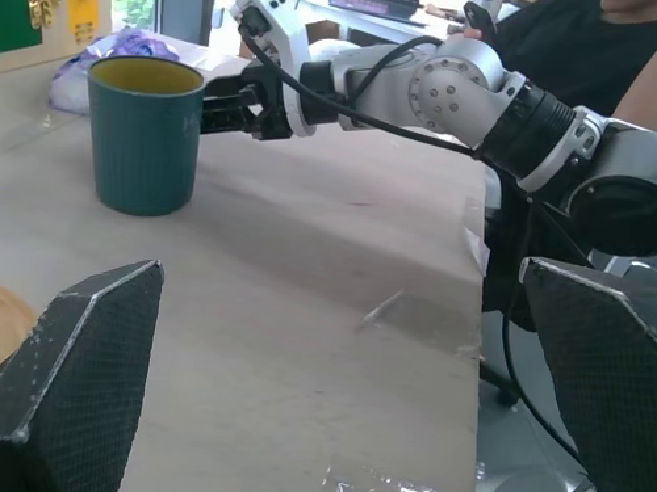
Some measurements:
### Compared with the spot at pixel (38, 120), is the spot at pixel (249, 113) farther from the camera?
no

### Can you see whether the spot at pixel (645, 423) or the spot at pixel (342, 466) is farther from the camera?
the spot at pixel (342, 466)

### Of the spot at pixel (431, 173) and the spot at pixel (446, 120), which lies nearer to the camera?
the spot at pixel (446, 120)

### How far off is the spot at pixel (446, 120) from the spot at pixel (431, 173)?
8.0 inches

